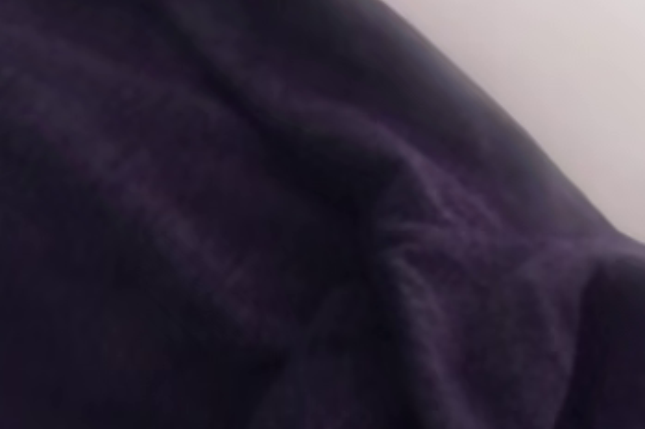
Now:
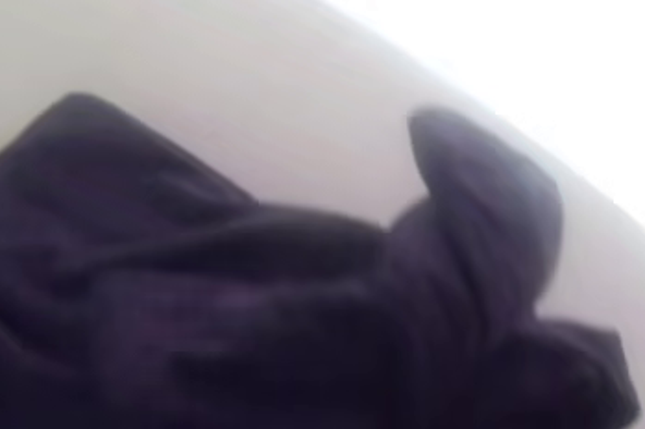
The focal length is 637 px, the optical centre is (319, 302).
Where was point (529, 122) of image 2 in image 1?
out of view
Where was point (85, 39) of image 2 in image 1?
out of view
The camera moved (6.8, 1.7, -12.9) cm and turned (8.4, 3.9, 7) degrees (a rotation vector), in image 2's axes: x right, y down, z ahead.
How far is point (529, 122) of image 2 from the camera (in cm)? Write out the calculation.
In image 1: out of view, so can't triangulate
Depth by eye: about 34.6 cm
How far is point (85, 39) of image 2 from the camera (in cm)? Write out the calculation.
In image 1: out of view, so can't triangulate
Depth by eye: about 33.1 cm
